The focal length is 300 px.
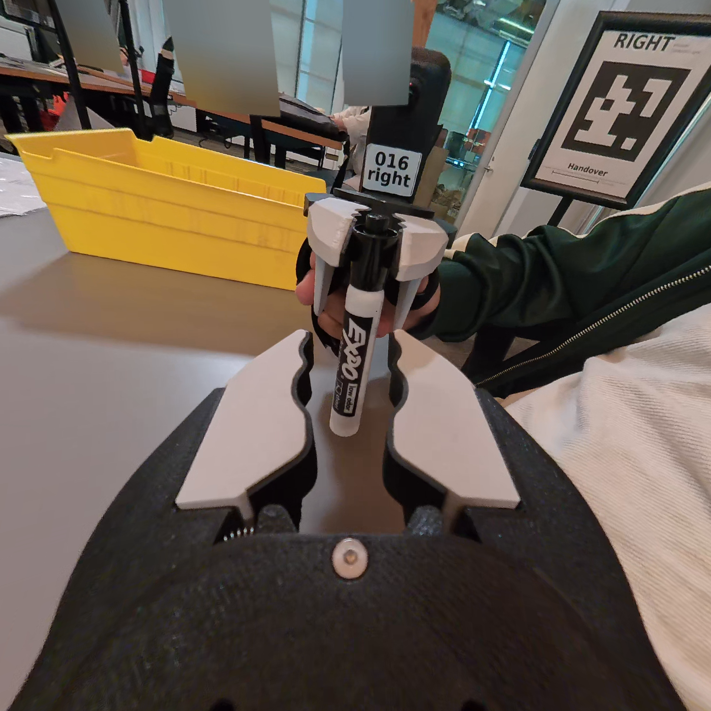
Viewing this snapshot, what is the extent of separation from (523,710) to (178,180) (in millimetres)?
373

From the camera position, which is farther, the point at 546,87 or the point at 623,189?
the point at 546,87

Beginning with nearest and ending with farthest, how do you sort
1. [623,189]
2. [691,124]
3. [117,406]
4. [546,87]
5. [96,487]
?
1. [96,487]
2. [117,406]
3. [623,189]
4. [691,124]
5. [546,87]

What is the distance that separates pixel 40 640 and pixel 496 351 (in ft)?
1.517

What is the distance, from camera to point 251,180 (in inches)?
18.15

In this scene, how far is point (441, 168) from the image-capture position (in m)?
3.811

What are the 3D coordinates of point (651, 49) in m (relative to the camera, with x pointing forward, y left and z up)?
(0.578, -0.573, 0.593)

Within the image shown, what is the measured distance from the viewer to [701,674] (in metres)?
0.136

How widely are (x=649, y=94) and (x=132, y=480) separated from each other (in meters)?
1.001

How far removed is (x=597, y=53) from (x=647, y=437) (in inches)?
33.46

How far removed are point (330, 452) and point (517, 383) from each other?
277mm

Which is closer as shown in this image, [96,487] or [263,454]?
[263,454]

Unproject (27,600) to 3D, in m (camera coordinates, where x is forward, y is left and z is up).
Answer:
(0.120, 0.132, -0.098)

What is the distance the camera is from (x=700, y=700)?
0.433 feet

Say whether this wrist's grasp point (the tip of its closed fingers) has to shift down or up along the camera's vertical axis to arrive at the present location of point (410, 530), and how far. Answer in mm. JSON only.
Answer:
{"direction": "down", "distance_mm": 43}

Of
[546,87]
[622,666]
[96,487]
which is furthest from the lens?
[546,87]

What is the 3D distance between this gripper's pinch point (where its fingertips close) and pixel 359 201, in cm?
10.2

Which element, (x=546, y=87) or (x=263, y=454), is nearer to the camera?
(x=263, y=454)

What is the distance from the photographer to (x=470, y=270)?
0.324 metres

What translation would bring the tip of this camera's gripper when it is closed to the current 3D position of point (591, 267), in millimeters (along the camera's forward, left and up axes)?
(177, -256, 85)

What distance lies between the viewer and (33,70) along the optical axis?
71.46 inches

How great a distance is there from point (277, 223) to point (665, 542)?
1.256 feet

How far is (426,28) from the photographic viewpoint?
6.755ft

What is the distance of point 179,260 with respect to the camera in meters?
0.338

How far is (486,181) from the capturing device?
10.837 feet

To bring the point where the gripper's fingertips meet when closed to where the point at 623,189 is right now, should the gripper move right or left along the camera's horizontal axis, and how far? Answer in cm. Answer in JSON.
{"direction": "right", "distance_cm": 60.4}

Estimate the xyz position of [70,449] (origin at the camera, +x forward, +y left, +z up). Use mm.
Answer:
(168, 160, -53)
